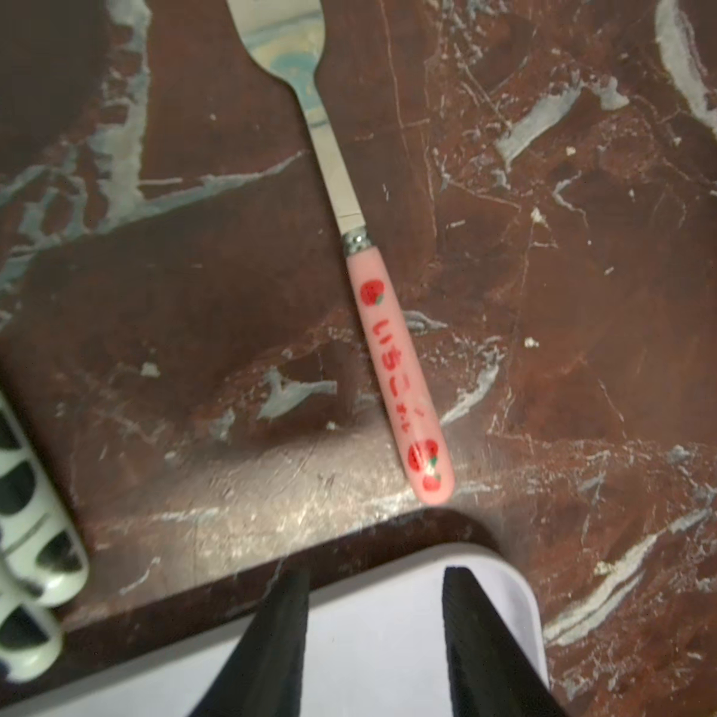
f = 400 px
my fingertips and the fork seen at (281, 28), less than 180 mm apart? yes
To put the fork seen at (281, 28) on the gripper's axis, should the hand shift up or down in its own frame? up
